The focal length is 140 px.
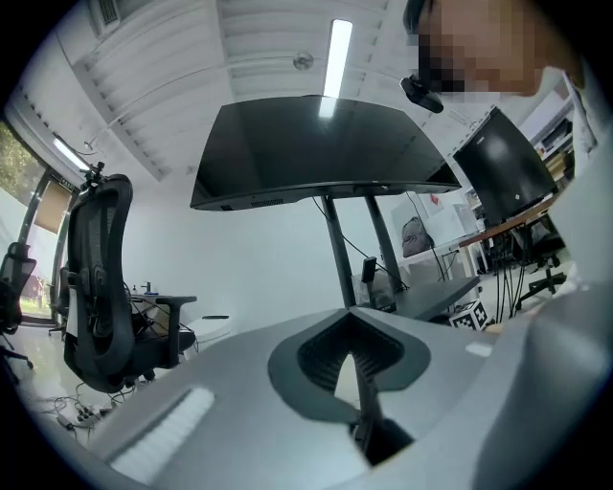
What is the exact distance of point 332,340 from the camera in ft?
0.25

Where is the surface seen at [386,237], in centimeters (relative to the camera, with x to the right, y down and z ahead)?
(31.0, -1.7, 51.9)

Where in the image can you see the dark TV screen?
(316, 143)

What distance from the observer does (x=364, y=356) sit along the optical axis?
0.248ft

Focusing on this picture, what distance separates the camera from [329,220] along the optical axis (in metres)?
0.51

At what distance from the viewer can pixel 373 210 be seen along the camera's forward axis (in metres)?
0.56

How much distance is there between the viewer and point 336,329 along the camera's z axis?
3.18 inches

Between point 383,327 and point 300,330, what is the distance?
0.05m

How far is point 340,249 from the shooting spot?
472 millimetres

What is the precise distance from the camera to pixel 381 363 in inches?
2.42

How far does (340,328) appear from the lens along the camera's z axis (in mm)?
84

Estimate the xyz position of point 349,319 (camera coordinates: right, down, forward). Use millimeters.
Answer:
(29, 53, 90)
